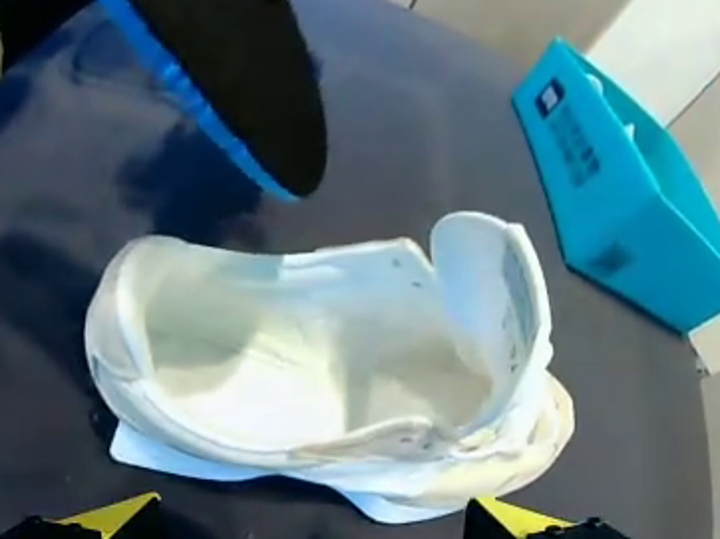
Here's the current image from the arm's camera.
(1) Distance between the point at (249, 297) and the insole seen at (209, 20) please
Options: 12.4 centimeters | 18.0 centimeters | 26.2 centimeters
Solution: 12.4 centimeters
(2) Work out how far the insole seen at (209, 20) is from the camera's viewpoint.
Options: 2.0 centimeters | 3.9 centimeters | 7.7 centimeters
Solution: 7.7 centimeters
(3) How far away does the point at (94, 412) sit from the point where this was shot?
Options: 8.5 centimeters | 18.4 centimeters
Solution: 18.4 centimeters
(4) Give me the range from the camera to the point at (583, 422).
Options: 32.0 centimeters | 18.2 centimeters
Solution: 32.0 centimeters
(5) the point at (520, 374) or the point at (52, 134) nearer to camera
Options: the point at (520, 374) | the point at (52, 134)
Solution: the point at (520, 374)
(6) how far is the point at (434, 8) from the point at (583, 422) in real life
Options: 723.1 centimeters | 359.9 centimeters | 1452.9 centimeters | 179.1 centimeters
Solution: 179.1 centimeters
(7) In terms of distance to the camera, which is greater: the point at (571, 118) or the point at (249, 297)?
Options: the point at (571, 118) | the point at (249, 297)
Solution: the point at (571, 118)
